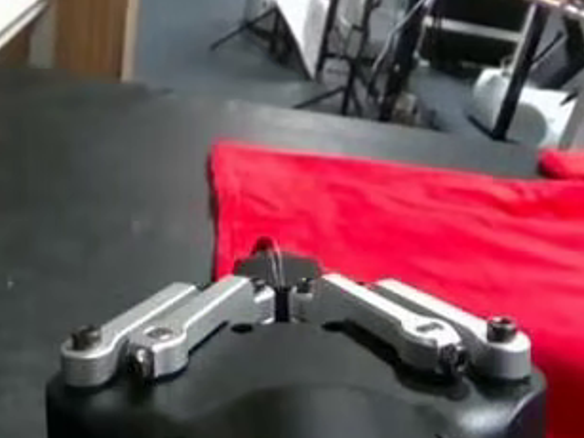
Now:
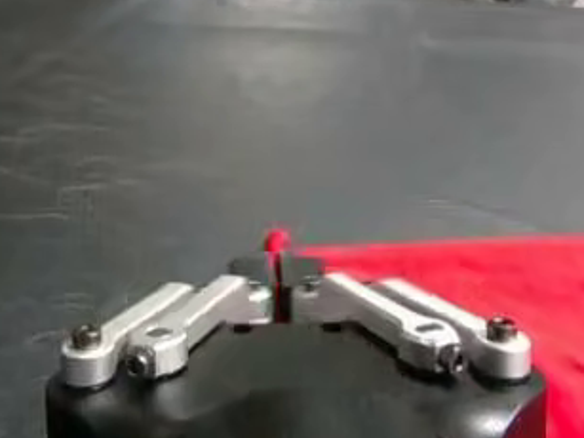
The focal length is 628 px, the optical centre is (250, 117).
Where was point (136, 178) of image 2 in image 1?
[155, 176]
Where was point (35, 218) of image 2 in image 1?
[99, 183]
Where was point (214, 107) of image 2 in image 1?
[204, 154]
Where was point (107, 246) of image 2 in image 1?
[136, 199]
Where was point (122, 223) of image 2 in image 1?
[145, 191]
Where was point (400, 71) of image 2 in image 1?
[323, 152]
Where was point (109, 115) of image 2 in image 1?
[143, 149]
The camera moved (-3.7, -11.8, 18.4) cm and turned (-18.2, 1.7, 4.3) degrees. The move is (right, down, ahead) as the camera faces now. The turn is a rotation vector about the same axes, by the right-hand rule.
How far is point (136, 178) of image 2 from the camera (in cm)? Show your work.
In image 1: (155, 176)
Lens distortion: small
With the camera's turn undone = (155, 176) rotated by (18.2, -1.7, -4.3) degrees = (131, -18)
Shift in y = -18 - 178 = -196 px
Pixels from centre = -18 - 117 = -135 px
Depth = (focal length · move down - pixels from centre · move ahead) / shift = (628 · (-11.8) - (-135) · 18.4) / (-196) = (-7410.4 - (-2484)) / (-196) = -4926.4 / (-196) = 25.1 cm
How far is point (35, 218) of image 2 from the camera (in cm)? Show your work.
In image 1: (99, 183)
Lens distortion: small
With the camera's turn undone = (99, 183) rotated by (18.2, -1.7, -4.3) degrees = (75, -7)
Shift in y = -7 - 218 = -225 px
Pixels from centre = -7 - 117 = -124 px
Depth = (focal length · move down - pixels from centre · move ahead) / shift = (628 · (-11.8) - (-124) · 18.4) / (-225) = (-7410.4 - (-2281.6)) / (-225) = -5128.8 / (-225) = 22.8 cm
